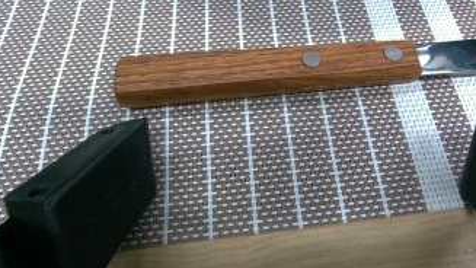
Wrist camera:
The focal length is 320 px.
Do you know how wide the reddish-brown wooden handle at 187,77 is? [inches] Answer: 0.6 inches
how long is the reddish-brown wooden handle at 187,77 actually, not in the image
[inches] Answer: 3.7 inches
